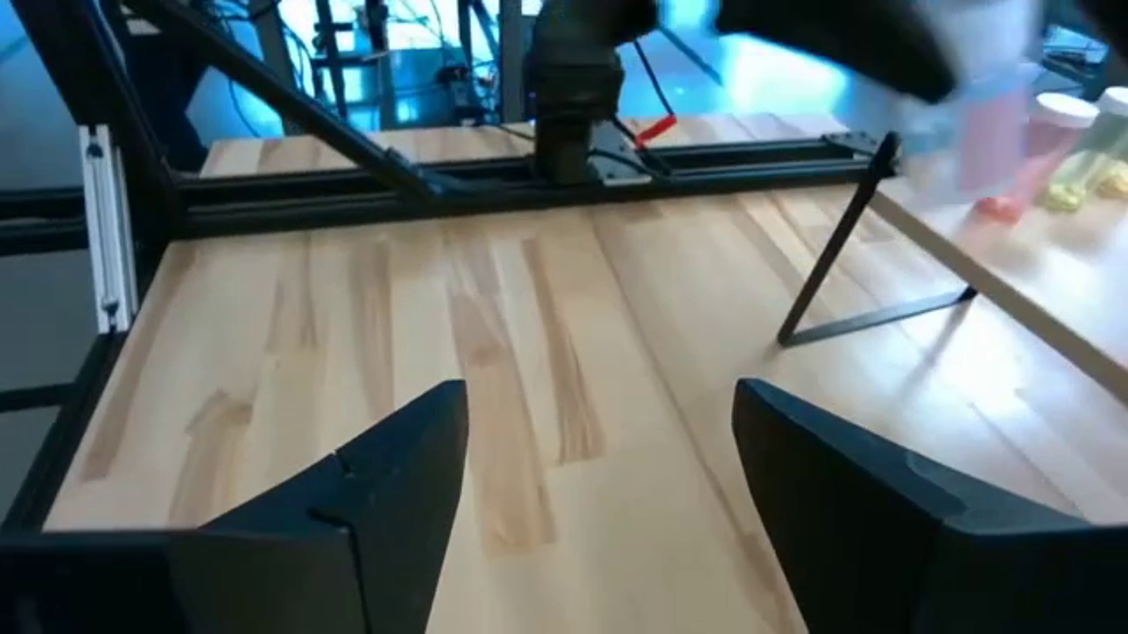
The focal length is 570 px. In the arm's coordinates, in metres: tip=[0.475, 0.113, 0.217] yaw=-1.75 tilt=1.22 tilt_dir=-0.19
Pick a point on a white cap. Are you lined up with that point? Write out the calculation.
White cap: pixel (1063, 111)
Where the gripper would land if lowered straight down: below the image
Gap right in the image ≈ 0.267 m
Gap up in the image ≈ 0.236 m
Image right, in the arm's axes = (cos(yaw), sin(yaw)) = (cos(-1.75), sin(-1.75)) = (-0.178, -0.984)
Image up, in the arm's axes = (-sin(yaw), cos(yaw)) = (0.984, -0.178)
Move = gap right · image right + gap up · image up = 0.267 · (-0.178, -0.984) + 0.236 · (0.984, -0.178) = (0.185, -0.305) m
Goal = tip + move = (0.475, 0.113) + (0.185, -0.305) = (0.660, -0.192) m
Distance to move = √(0.185² + (-0.305)²) = 0.357 m
Lined up (within 0.02 m)? 0.357 ≥ 0.02, so no
